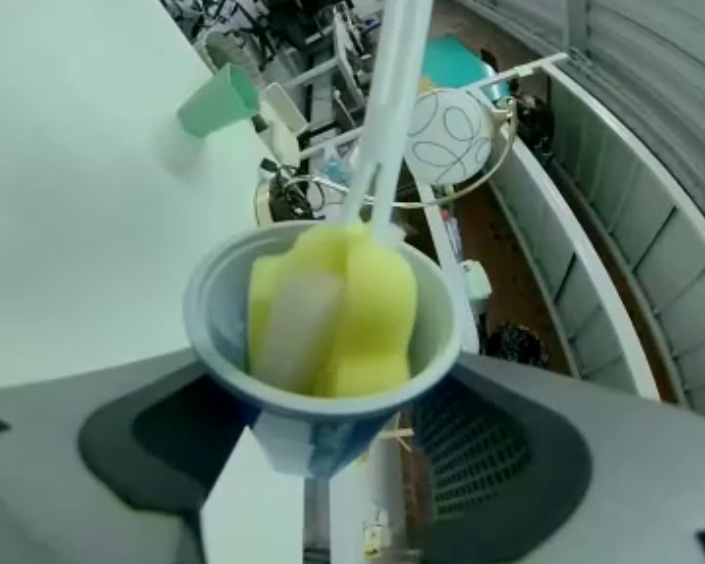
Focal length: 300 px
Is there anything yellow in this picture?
Yes, there is something yellow in the picture.
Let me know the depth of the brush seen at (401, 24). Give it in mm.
Close to 45 millimetres.
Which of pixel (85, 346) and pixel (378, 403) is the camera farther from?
Pixel (85, 346), by depth.
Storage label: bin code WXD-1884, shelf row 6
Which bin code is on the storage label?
The bin code on the label is WXD-1884.
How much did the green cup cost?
The photo can't tell me that.
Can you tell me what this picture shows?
A gripper is around a cup with a yellow, sponge-like item on a white handle in it, beside a pale tabletop with a green cup and a cluttered room beyond.
